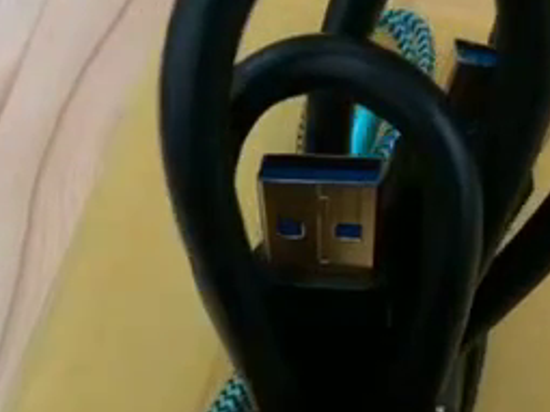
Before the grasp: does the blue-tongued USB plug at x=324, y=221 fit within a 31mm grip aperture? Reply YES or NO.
YES
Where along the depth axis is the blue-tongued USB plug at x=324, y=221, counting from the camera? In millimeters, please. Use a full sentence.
The blue-tongued USB plug at x=324, y=221 has a depth from the camera of 80mm.
